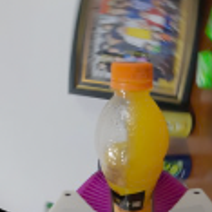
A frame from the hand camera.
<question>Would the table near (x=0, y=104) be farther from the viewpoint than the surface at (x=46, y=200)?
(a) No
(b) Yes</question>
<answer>(a)</answer>
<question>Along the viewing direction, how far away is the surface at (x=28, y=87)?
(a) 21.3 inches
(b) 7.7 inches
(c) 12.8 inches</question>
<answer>(a)</answer>
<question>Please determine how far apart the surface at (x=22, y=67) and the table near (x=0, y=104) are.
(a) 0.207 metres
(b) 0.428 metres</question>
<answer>(a)</answer>
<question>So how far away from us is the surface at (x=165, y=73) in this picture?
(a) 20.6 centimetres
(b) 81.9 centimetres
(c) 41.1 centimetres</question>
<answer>(c)</answer>
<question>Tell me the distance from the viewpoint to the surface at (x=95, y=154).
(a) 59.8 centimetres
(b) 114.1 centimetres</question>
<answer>(a)</answer>
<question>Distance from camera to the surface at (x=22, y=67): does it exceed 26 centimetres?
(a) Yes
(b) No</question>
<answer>(a)</answer>
